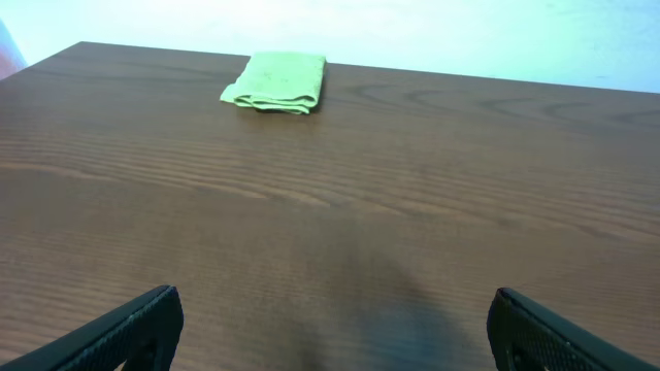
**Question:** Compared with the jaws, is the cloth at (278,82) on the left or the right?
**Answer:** left

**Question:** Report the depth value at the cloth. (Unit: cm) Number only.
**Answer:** 46.2

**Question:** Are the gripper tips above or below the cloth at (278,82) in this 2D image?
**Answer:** below

